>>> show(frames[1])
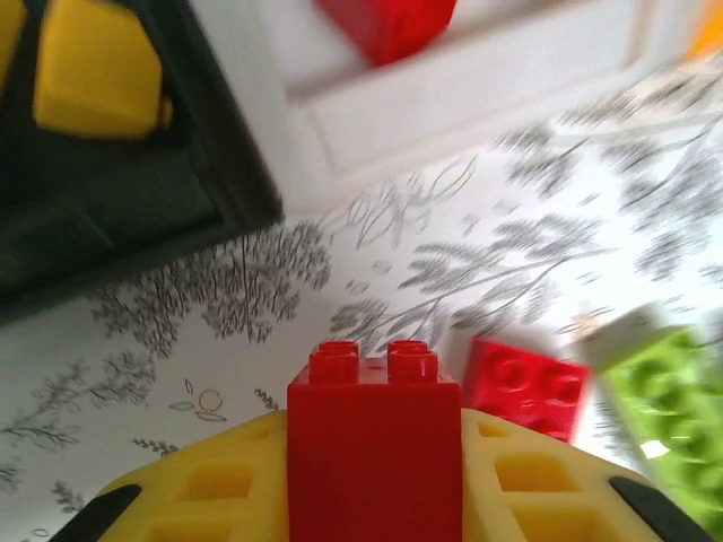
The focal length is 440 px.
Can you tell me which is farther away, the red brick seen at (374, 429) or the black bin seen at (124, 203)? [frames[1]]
black bin
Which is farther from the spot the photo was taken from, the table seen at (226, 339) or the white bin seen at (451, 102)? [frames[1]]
table
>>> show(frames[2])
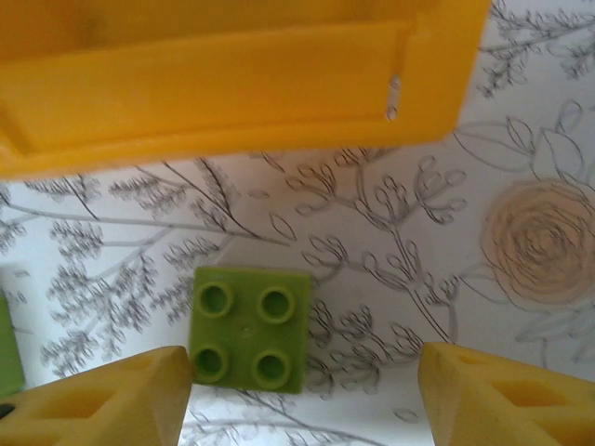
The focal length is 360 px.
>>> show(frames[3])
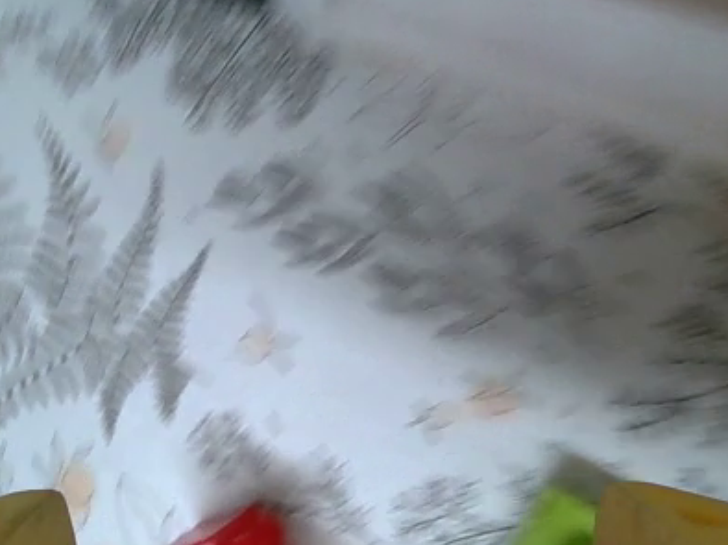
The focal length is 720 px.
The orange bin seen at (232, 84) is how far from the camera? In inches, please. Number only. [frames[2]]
3.1
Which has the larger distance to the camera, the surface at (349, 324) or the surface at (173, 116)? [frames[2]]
surface at (349, 324)
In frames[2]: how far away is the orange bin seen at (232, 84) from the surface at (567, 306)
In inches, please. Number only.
4.5
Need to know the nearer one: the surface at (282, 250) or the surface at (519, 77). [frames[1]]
surface at (519, 77)
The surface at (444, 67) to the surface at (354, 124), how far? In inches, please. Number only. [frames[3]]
1.6
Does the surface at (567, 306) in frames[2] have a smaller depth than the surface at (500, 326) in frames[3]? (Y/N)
Y
